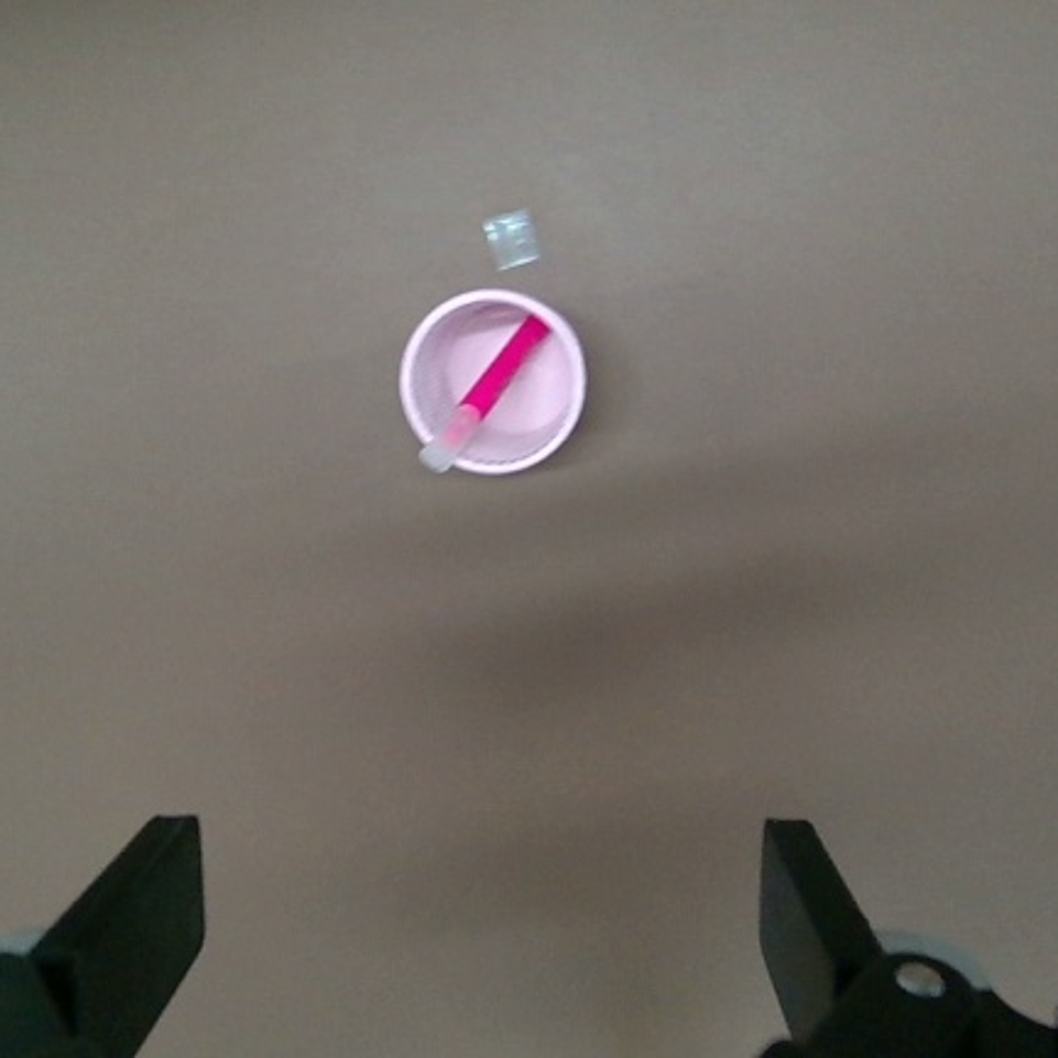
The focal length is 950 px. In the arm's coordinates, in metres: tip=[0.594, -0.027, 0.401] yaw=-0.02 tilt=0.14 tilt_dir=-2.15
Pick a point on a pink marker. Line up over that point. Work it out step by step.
Pink marker: at (491, 393)
Going straight down, the gripper lands at: (581, 441)
Offset right in the picture ≈ -0.045 m
Offset up in the picture ≈ 0.037 m
Picture right, in the arm's axes = (cos(yaw), sin(yaw)) = (cos(-0.02), sin(-0.02)) = (1.000, -0.020)
Picture up, in the arm's axes = (-sin(yaw), cos(yaw)) = (0.020, 1.000)
Move = offset right × picture right + offset up × picture up = -0.045 × (1.000, -0.020) + 0.037 × (0.020, 1.000) = (-0.044, 0.038) m
New position = tip + move = (0.594, -0.027) + (-0.044, 0.038) = (0.550, 0.011) m
Length of the move = √((-0.044)² + 0.038²) = 0.058 m
Already lined up (within 0.02 m)? 0.058 ≥ 0.02, so no
